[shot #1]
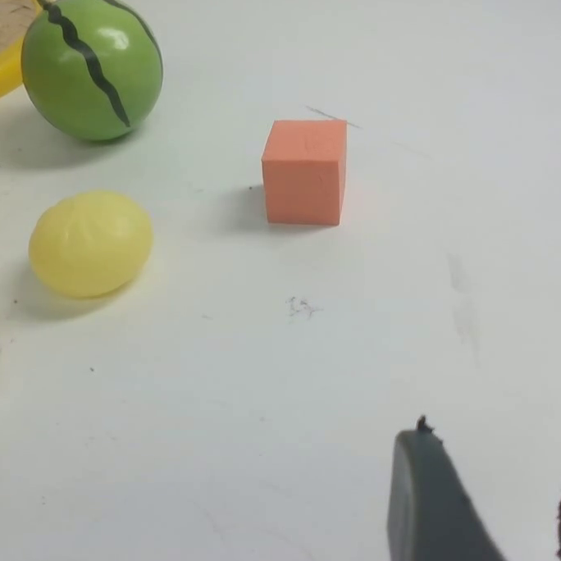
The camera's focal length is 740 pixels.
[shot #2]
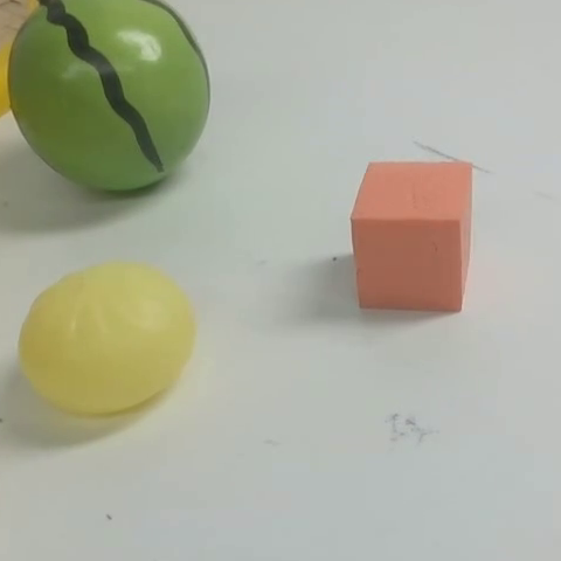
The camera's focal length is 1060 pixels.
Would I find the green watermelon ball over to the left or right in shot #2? left
